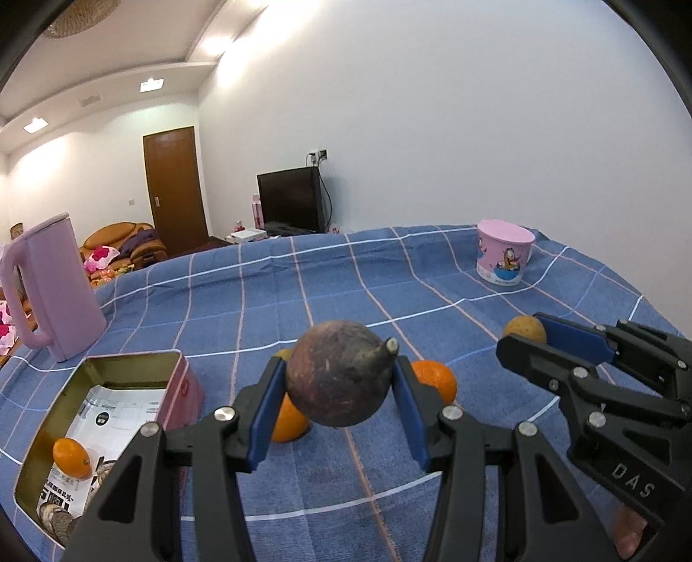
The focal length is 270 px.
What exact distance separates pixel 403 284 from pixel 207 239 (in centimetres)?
435.3

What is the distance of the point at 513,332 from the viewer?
11.0 cm

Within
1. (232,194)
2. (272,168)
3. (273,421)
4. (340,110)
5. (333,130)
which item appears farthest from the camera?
(232,194)

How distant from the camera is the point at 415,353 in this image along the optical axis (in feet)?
0.805

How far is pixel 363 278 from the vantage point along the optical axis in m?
0.402

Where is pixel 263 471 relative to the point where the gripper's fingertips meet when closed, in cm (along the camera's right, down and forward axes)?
(-5.0, 8.3, 1.3)

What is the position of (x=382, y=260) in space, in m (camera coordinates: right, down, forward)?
(0.070, -0.055, 0.415)

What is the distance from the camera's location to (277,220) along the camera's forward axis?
1.951 meters

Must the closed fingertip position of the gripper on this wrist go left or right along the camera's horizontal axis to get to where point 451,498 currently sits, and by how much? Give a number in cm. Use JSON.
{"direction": "right", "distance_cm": 2.6}

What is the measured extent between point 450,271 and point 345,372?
0.372 m

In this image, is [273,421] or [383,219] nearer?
[273,421]

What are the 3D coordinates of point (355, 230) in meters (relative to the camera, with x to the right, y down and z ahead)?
(0.103, -0.404, 1.595)

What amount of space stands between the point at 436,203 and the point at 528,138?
1.797 feet

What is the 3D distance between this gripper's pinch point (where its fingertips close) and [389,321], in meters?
0.180

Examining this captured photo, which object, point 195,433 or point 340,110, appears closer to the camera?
point 195,433

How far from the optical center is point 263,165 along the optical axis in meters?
2.140

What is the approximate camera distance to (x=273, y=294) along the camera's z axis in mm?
374

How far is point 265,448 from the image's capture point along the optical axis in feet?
0.245

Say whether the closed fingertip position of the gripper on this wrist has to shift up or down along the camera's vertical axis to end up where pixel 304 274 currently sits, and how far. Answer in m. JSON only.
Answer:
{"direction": "up", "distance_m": 0.066}

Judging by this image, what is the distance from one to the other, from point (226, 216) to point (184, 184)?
116.1cm

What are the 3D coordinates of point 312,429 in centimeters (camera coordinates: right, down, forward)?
(-1.9, 9.9, 17.8)

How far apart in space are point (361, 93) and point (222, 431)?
5.219 feet

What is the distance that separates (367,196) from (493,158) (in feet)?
2.477

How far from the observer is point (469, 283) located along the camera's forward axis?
0.375m

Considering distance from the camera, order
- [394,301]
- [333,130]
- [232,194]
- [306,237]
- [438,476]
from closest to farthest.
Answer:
[438,476], [394,301], [306,237], [333,130], [232,194]

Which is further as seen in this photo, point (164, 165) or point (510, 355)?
point (164, 165)

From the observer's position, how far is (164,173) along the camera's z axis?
121.73 inches
